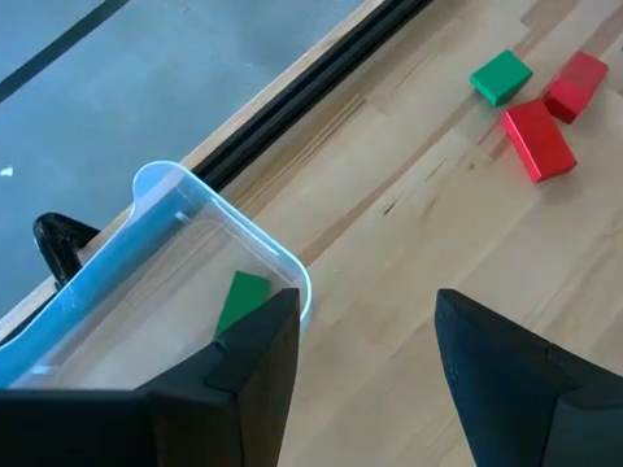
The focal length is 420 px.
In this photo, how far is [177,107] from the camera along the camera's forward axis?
142.4 centimetres

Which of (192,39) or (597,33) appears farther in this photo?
(192,39)

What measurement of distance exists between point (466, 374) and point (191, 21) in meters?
1.698

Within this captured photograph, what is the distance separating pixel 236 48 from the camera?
145.6 cm

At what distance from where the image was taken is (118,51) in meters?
1.526

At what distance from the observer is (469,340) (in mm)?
85

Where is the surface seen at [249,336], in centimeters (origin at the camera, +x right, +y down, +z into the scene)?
(-1.1, 1.9, 7.7)

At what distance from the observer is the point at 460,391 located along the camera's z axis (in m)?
0.090

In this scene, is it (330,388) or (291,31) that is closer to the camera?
(330,388)

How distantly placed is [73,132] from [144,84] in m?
0.287

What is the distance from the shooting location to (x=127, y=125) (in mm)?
1433

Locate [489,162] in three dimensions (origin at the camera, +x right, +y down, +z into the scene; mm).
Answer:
(140, -55, 322)

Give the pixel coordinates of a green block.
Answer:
(244, 301)

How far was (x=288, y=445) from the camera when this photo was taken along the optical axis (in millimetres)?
287

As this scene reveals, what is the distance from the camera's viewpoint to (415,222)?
0.317 metres

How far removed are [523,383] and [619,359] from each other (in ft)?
0.906

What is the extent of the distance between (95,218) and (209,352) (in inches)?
56.66

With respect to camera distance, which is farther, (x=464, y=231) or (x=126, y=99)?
(x=126, y=99)
